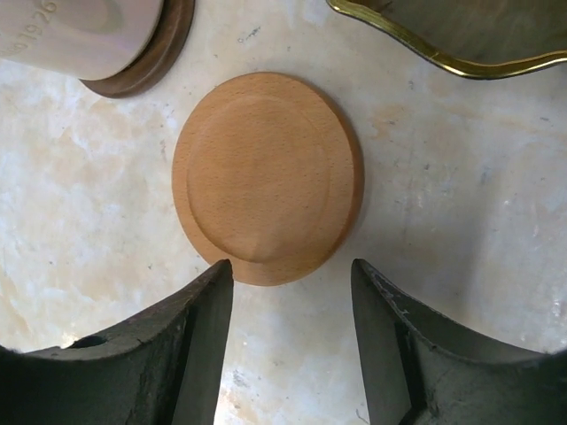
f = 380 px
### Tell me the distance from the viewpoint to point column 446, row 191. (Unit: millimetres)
Approx. 134 millimetres.

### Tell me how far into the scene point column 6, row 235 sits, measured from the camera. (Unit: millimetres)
Approx. 261 millimetres.

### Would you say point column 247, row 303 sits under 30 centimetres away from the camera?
Yes.

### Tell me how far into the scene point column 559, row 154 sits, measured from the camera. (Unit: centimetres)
Approx. 12 centimetres.

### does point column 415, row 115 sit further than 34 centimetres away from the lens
No.

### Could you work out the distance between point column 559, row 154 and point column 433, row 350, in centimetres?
Approx. 9 centimetres.

